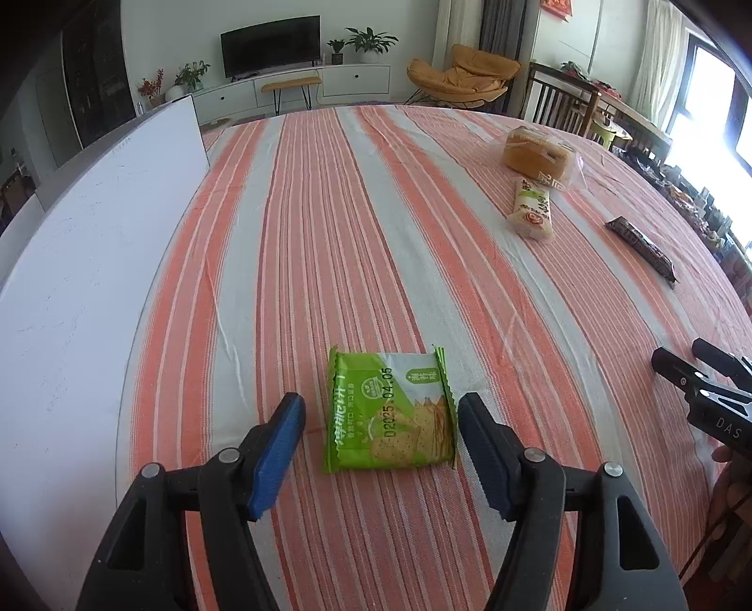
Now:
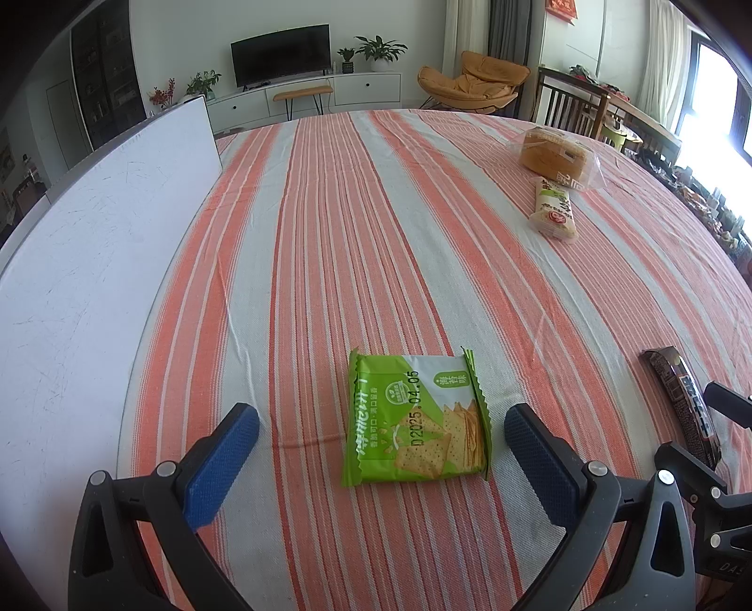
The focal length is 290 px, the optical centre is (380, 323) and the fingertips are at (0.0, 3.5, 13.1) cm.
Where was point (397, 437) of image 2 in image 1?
[372, 429]
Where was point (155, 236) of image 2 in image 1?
[146, 237]
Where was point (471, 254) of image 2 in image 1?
[447, 255]
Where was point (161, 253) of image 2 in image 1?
[149, 254]
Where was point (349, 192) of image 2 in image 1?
[332, 192]
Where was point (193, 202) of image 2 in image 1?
[179, 202]
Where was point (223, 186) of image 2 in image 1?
[210, 185]
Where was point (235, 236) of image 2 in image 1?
[222, 236]
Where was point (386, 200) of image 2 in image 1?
[367, 200]
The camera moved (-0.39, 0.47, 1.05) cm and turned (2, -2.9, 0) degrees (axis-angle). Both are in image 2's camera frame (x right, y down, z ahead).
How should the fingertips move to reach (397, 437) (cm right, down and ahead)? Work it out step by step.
Match in image 1: (372, 429)
Lens distortion: too large to triangulate
Depth ≈ 9.6 cm
Right of the camera ≈ 0.6 cm
Down from the camera ≈ 4.0 cm
From the fingertips = (right, down, depth) - fingertips = (0.6, 4.0, 9.6) - (0.0, 3.5, 13.1) = (0.6, 0.5, -3.5) cm
Between the fingers? maybe
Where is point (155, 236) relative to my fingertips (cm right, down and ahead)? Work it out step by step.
Match in image 1: (146, 237)
Lens distortion: too large to triangulate
Depth ≈ 15.0 cm
Right of the camera ≈ -15.6 cm
Down from the camera ≈ -6.1 cm
From the fingertips = (right, down, depth) - fingertips = (-15.6, -6.1, 15.0) - (0.0, 3.5, 13.1) = (-15.6, -9.6, 1.9) cm
Between the fingers? no
